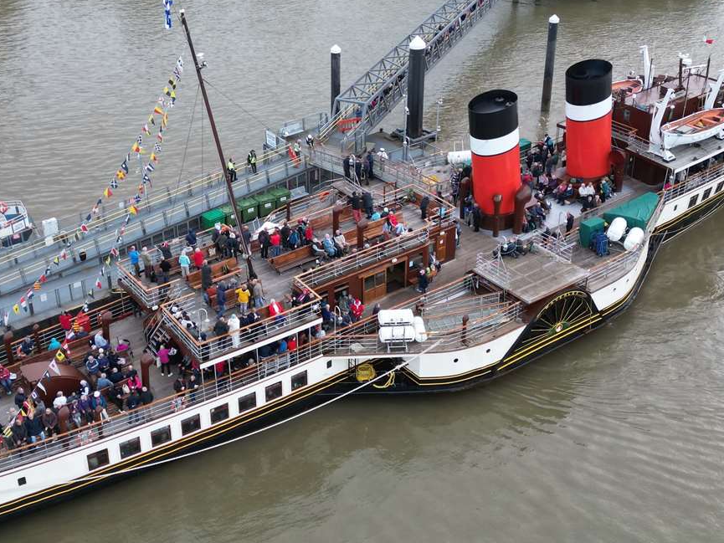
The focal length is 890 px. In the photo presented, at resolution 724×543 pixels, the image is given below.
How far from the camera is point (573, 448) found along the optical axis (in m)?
21.7

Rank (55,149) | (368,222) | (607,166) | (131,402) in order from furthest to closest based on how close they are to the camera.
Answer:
(55,149), (607,166), (368,222), (131,402)

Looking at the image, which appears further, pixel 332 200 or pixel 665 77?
pixel 665 77

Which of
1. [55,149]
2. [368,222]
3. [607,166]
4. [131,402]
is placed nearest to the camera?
[131,402]

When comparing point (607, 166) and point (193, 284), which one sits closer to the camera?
point (193, 284)

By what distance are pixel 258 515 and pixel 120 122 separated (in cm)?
2127

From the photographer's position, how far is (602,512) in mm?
19998

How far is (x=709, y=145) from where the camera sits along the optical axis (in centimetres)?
3006

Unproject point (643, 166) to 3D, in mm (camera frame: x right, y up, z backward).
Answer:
(8941, 3365, -29011)

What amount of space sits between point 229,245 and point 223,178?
583 cm

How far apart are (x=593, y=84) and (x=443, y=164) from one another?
5.45m

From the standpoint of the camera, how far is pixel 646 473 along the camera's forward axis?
2103 cm

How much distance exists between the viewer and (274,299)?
70.4 feet

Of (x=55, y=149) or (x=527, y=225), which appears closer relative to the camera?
(x=527, y=225)

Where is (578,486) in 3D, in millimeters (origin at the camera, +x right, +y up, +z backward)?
(4785, -4743, -20654)

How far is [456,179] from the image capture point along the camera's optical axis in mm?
27496

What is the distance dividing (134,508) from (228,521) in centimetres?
211

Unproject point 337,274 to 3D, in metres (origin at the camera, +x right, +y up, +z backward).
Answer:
(-0.62, -0.07, -22.58)

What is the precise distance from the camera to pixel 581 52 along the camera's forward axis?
43.4m

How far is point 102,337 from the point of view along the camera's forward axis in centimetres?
2104

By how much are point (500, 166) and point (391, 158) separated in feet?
22.4

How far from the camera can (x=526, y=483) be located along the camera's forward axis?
68.1 ft

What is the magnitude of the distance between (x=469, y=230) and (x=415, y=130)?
744 cm
